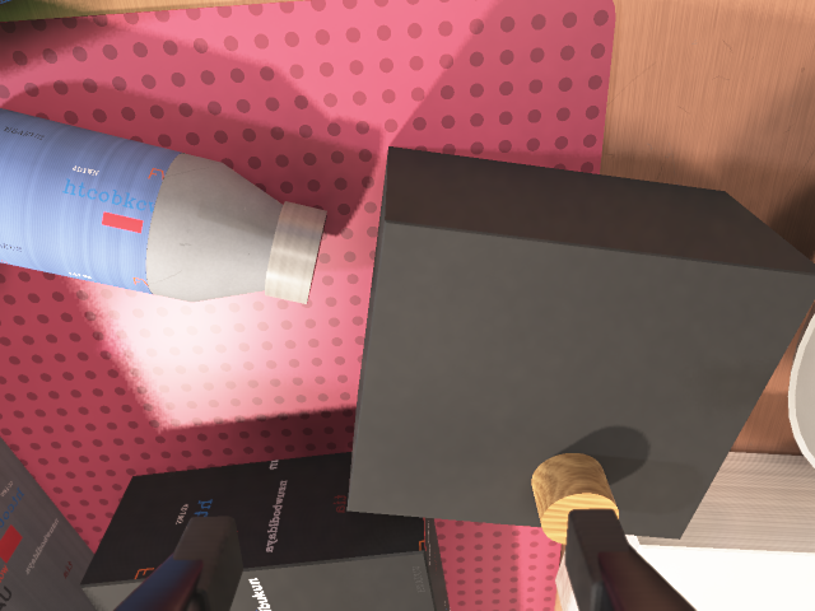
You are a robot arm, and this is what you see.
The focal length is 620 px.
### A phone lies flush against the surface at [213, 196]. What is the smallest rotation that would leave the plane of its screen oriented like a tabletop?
Roughly 60°.

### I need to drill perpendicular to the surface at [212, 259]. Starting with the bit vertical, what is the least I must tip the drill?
Roughly 23°.

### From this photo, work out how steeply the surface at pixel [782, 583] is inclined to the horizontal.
Roughly 0°.

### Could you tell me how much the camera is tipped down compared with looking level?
Roughly 59°.

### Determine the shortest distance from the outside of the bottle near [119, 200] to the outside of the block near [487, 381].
Roughly 17 millimeters.

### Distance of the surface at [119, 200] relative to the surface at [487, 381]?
Roughly 111 millimeters.

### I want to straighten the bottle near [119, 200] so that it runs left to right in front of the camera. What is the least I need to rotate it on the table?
Roughly 15°.

